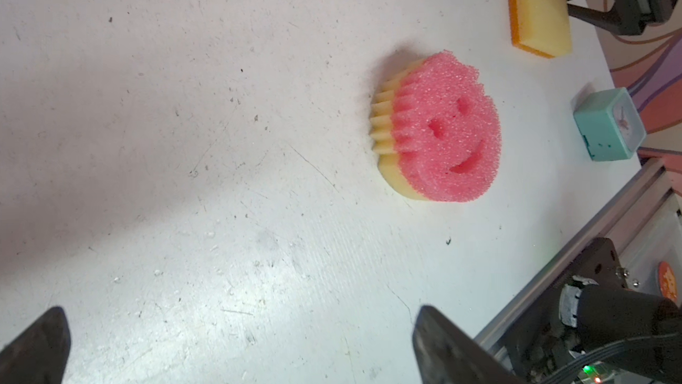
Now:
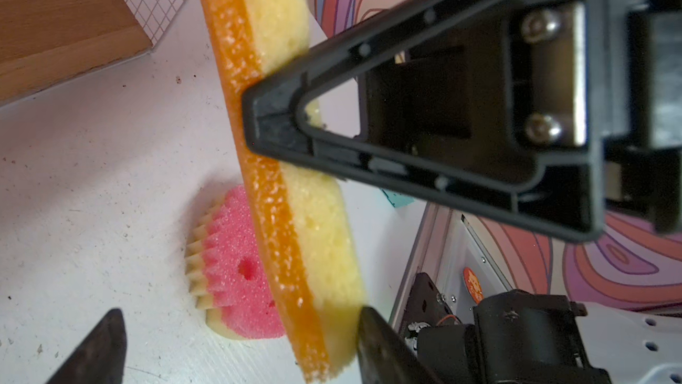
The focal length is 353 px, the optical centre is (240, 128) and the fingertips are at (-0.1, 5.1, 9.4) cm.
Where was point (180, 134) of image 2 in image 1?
out of view
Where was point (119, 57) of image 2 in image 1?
out of view
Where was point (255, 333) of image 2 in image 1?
[431, 185]
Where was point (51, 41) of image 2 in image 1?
out of view
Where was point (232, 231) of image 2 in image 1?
[430, 89]
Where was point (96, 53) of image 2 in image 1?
out of view
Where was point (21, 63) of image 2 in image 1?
out of view
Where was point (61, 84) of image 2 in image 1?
out of view
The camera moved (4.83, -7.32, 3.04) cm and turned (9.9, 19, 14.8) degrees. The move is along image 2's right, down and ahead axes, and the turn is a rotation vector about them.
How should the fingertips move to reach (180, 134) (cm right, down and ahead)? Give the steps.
Match in image 1: out of view, so can't triangulate
Depth ≈ 31.1 cm
Right of the camera = (x - centre x) · depth / focal length = (180 - 240) · 31.1 / 353 = -5.3 cm
Down from the camera = (y - centre y) · depth / focal length = (134 - 128) · 31.1 / 353 = 0.5 cm
From the fingertips = (right, down, depth) - fingertips = (-5.3, 0.5, 31.1) - (-0.1, 5.1, 9.4) = (-5.2, -4.6, 21.7) cm
Between the fingers? no
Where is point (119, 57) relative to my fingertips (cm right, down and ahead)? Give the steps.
Match in image 1: out of view, so can't triangulate
Depth ≈ 28.9 cm
Right of the camera ≈ -9.9 cm
Down from the camera ≈ -5.5 cm
From the fingertips = (right, down, depth) - fingertips = (-9.9, -5.5, 28.9) - (-0.1, 5.1, 9.4) = (-9.8, -10.6, 19.5) cm
Between the fingers? no
